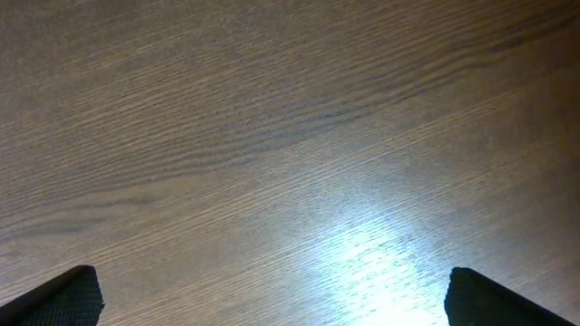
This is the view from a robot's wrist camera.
depth to the spot at pixel (428, 303) - 12.3 inches.
range the spot at pixel (542, 55) to the spot at pixel (483, 13) - 2.4 inches.
measured depth of the spot at pixel (84, 276) - 3.4 inches.
the spot at pixel (445, 230) depth value - 11.8 inches.
